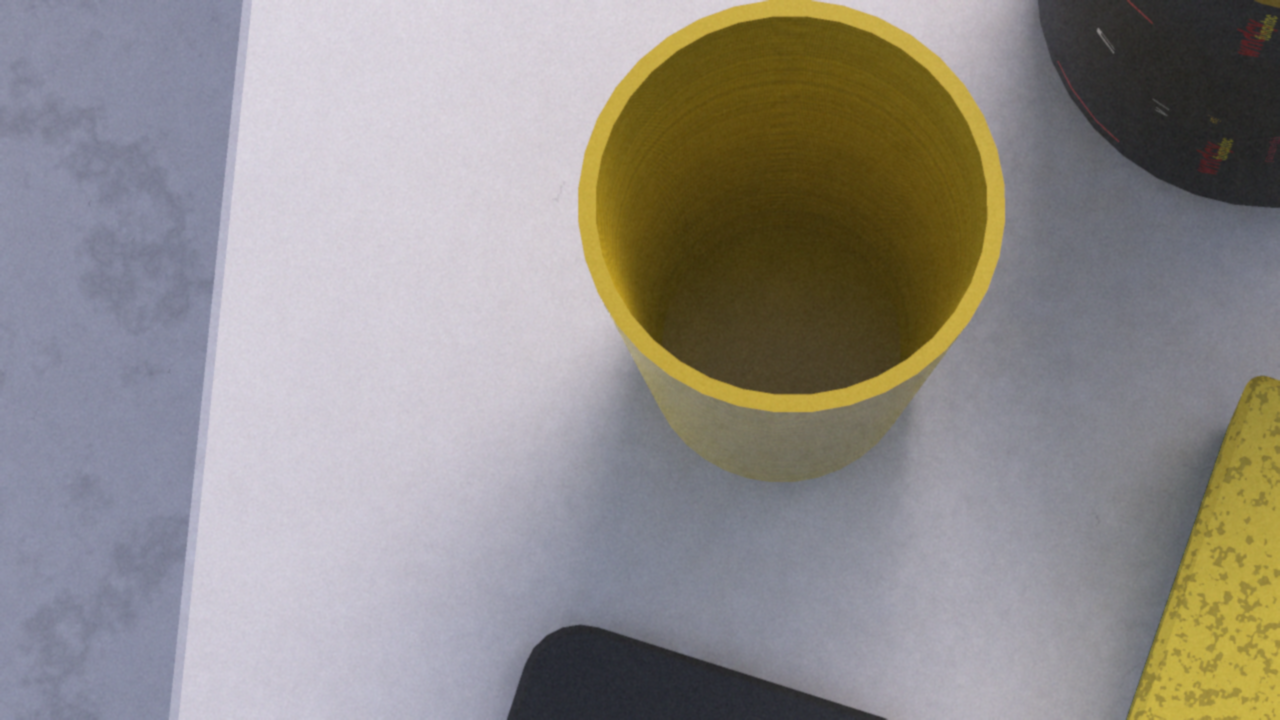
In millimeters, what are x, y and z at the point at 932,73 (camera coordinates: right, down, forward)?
(50, -49, 929)

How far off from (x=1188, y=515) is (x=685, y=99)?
138 millimetres

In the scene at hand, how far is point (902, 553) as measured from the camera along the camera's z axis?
1019mm

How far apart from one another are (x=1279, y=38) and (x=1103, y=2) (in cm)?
5.1

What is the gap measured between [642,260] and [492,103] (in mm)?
67

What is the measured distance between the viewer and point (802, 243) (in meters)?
1.029

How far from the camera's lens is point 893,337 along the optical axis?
1024 millimetres

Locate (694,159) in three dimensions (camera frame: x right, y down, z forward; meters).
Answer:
(0.010, -0.036, 0.980)

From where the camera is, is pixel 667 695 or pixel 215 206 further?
pixel 215 206

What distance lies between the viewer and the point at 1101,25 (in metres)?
0.979

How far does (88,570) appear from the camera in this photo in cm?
179.1

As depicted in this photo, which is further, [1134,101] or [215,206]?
[215,206]

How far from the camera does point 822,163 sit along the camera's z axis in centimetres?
99.4

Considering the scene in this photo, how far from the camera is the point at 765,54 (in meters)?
0.947

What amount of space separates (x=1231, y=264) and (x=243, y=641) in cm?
19.9

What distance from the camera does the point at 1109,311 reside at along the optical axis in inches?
40.52

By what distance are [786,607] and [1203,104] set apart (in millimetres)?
125

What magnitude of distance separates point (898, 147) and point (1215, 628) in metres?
0.104

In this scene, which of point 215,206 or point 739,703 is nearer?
point 739,703

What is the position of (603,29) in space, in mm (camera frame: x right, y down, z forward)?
(-7, -63, 1043)

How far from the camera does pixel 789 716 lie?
1004 mm
